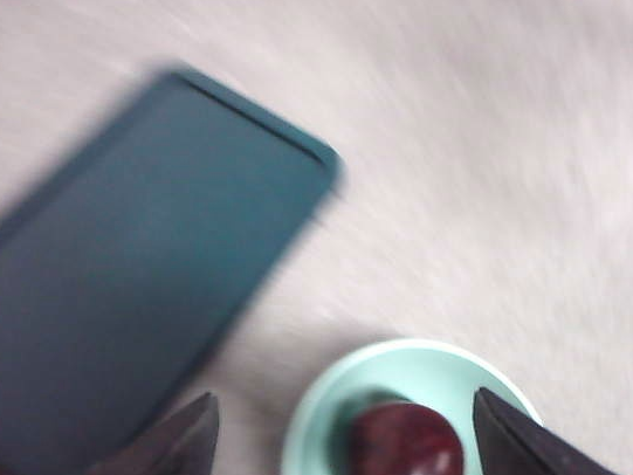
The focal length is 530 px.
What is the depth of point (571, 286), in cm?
33.9
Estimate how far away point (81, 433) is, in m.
0.283
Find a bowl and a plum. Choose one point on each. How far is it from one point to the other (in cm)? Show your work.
Bowl: at (311, 465), depth ~ 27.0 cm
Plum: at (408, 467), depth ~ 23.0 cm
Difference in the image plane ~ 4.7 cm
Depth difference = 27.0 - 23.0 = 4.0 cm
Straight-line distance = sqrt(difference in the image plane**2 + depth difference**2) = sqrt(4.7**2 + 4.0**2) = 6.2 cm
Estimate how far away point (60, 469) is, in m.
0.274
